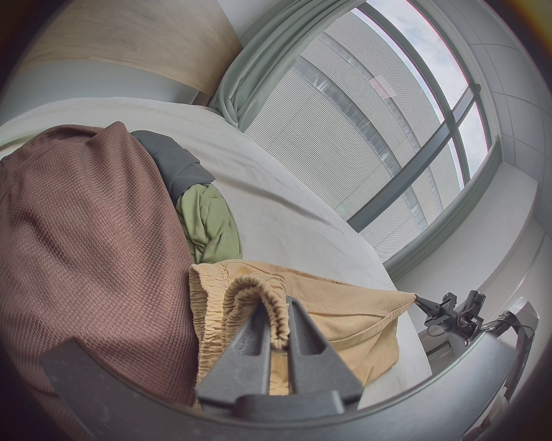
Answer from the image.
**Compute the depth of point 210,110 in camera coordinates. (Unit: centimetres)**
Approximately 72.3 cm.

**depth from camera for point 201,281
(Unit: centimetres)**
Its depth is about 10.1 cm.

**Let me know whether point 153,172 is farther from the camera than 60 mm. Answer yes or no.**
yes

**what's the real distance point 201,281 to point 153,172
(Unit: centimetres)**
I'd say 12.6 cm.

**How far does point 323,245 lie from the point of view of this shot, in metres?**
Its depth is about 0.438 m.

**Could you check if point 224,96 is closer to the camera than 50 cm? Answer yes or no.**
no

